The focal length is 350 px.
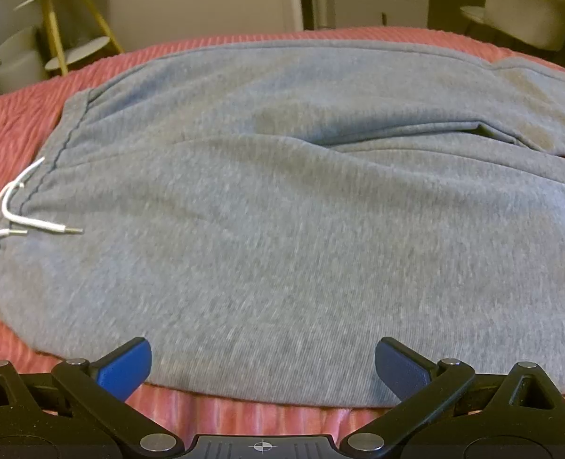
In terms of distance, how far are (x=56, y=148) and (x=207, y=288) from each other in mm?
297

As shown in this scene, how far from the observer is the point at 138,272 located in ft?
0.767

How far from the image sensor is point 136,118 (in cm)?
37.7

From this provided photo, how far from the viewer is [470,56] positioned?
449 millimetres

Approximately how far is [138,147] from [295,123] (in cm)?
15.6

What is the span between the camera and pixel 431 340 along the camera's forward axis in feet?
0.617

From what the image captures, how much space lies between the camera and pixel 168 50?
549 millimetres

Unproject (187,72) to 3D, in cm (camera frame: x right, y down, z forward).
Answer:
(-12.9, -22.2, 44.9)

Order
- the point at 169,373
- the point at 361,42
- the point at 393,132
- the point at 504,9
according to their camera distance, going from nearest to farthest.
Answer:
1. the point at 169,373
2. the point at 393,132
3. the point at 361,42
4. the point at 504,9

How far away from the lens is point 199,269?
232mm

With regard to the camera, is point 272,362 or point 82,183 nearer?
point 272,362

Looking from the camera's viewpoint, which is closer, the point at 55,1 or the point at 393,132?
the point at 393,132

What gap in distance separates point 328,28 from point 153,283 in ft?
5.256

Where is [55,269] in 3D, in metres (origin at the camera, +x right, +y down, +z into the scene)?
(-0.179, 0.028, 0.239)

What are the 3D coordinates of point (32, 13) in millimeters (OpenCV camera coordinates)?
(-1458, -1355, 1430)

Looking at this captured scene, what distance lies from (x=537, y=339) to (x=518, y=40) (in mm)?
1554

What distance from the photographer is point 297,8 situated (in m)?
1.447

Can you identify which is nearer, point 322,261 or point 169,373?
point 169,373

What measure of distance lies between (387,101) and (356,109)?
3.8 centimetres

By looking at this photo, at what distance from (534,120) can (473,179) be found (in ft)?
0.478

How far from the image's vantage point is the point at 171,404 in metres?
0.183

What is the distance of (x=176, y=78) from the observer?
1.450 ft

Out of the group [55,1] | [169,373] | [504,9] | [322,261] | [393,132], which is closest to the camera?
[169,373]
